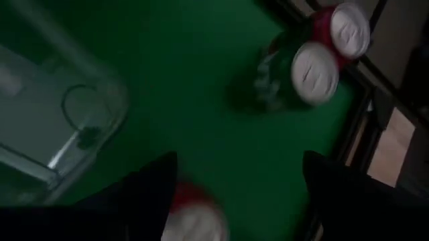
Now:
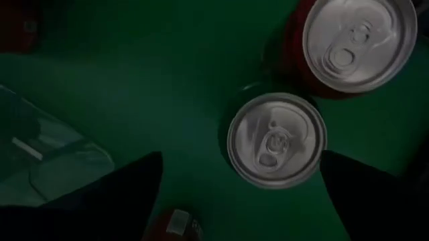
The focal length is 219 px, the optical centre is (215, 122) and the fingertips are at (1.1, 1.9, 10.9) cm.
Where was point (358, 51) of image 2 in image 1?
[351, 35]
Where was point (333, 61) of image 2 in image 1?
[342, 36]
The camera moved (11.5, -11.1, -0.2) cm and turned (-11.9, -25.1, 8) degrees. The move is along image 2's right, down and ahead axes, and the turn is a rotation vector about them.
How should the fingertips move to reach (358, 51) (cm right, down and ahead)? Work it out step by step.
Same point in image 1: (351, 35)
Lens distortion: small
With the camera's turn undone = (351, 35) rotated by (11.9, 25.1, -8) degrees = (571, -145)
Disparity in x = 571 - 358 = 213 px
Pixels from centre = 571 - 215 = 356 px
Depth = (focal length * move right - pixels from centre * move ahead) / disparity = (219 * 11.5 - 356 * (-0.2)) / 213 = (2518.5 - (-71.2)) / 213 = 2589.7 / 213 = 12.2 cm
Right of the camera = (x - centre x) * depth / focal length = (358 - 215) * 12.2 / 219 = 8.0 cm
Down from the camera = (y - centre y) * depth / focal length = (51 - 122) * 12.2 / 219 = -4.0 cm
From the fingertips = (right, down, depth) - fingertips = (8.0, -4.0, 12.2) - (1.1, 1.9, 10.9) = (6.9, -5.9, 1.3) cm
Would the fingertips close on that exact spot? no
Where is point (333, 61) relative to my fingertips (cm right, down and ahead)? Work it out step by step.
Same point in image 1: (342, 36)
Lens distortion: small
With the camera's turn undone = (342, 36) rotated by (11.9, 25.1, -8) degrees = (545, -133)
Disparity in x = 545 - 333 = 212 px
Pixels from centre = 545 - 215 = 330 px
Depth = (focal length * move right - pixels from centre * move ahead) / disparity = (219 * 11.5 - 330 * (-0.2)) / 212 = (2518.5 - (-66)) / 212 = 2584.5 / 212 = 12.2 cm
Right of the camera = (x - centre x) * depth / focal length = (333 - 215) * 12.2 / 219 = 6.6 cm
Down from the camera = (y - centre y) * depth / focal length = (61 - 122) * 12.2 / 219 = -3.4 cm
From the fingertips = (right, down, depth) - fingertips = (6.6, -3.4, 12.2) - (1.1, 1.9, 10.9) = (5.5, -5.3, 1.3) cm
Would the fingertips close on that exact spot? no
